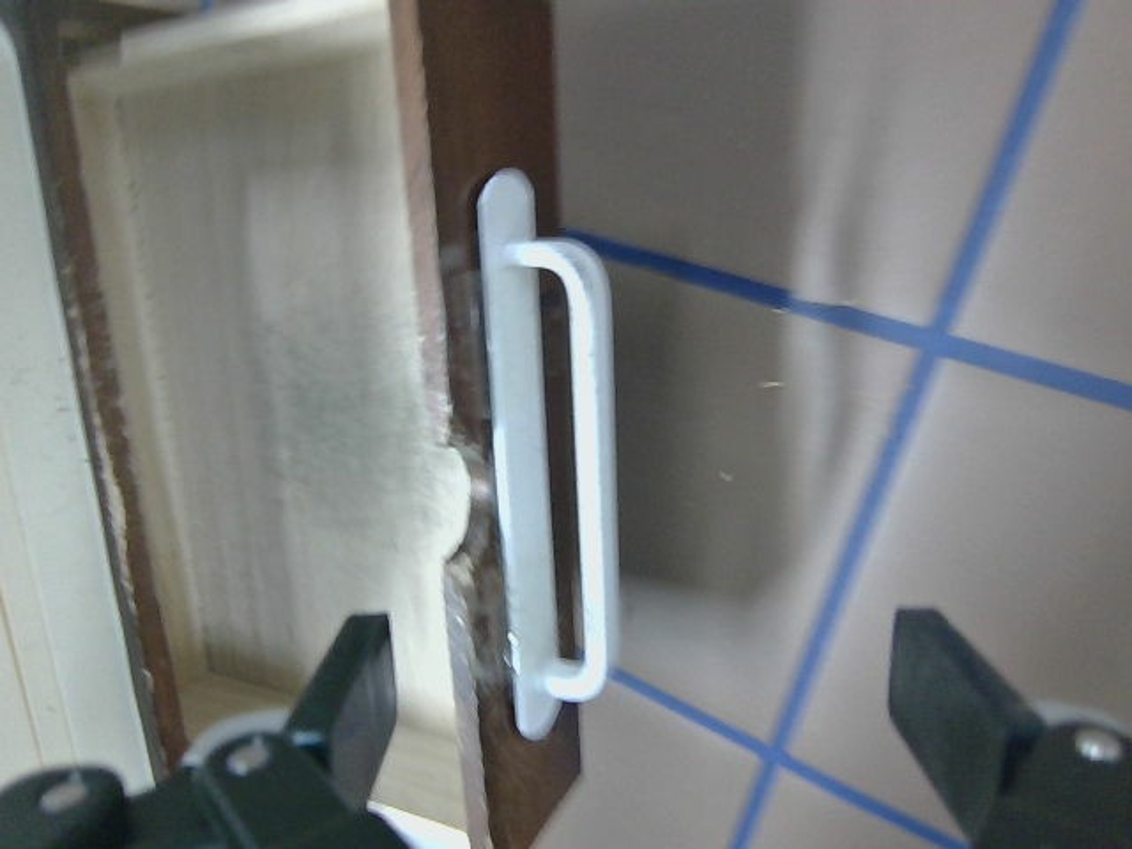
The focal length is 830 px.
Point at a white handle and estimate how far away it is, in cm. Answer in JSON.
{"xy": [549, 680], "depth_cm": 30.2}
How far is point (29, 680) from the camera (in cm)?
30.3
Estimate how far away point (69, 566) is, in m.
0.310
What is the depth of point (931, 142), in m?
0.328
